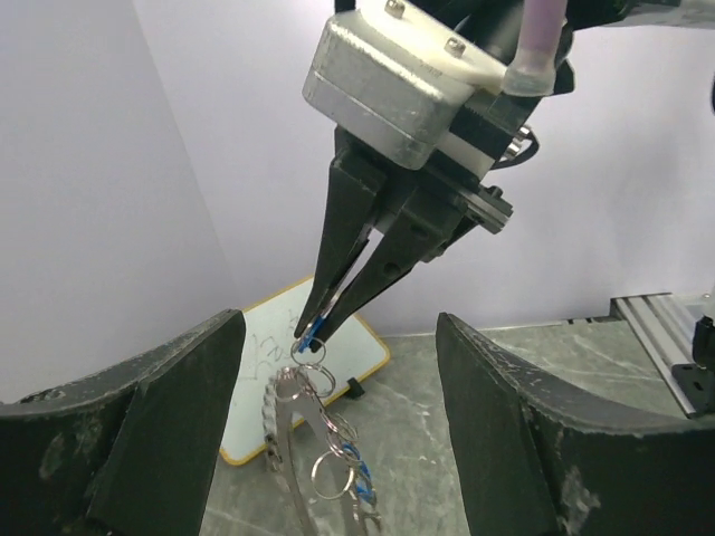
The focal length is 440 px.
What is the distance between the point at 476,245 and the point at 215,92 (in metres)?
0.523

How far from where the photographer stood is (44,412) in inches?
2.57

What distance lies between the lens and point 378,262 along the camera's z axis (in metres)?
0.200

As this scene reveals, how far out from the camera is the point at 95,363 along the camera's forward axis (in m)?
0.595

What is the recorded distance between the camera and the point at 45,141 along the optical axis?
550 millimetres

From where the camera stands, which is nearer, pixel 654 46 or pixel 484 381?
pixel 484 381

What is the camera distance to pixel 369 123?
0.117 meters

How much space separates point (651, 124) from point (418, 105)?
69.5 centimetres

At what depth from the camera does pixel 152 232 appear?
2.345 feet

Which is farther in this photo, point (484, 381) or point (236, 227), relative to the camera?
point (236, 227)

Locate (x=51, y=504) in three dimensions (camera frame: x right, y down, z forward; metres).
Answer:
(-0.044, 0.033, 0.062)

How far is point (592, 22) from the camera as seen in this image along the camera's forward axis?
0.702 feet

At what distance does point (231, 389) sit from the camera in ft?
0.459

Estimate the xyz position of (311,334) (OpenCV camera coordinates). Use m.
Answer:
(-0.023, 0.033, 0.225)

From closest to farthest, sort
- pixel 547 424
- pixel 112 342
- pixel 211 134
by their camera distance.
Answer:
pixel 547 424
pixel 112 342
pixel 211 134

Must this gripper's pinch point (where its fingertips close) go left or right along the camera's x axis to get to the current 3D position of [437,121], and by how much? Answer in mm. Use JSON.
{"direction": "right", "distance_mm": 20}

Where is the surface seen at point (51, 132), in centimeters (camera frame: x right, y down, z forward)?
(-39.5, -18.0, 56.0)

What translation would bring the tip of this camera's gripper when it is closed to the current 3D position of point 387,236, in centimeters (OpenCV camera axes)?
(1.2, -3.3, 3.7)

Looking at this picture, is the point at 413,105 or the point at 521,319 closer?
the point at 413,105

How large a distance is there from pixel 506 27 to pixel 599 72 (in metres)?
0.537

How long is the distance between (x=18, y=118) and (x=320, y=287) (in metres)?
0.528

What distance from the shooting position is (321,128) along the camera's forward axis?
737 mm

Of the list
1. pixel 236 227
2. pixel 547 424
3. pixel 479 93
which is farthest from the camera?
pixel 236 227

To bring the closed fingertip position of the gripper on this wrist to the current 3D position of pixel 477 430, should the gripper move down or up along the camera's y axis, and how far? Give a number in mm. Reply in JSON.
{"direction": "down", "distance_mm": 18}

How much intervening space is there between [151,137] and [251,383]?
17.31 inches

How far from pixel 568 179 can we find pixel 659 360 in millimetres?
299

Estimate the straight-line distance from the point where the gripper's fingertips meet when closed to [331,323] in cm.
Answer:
8.1
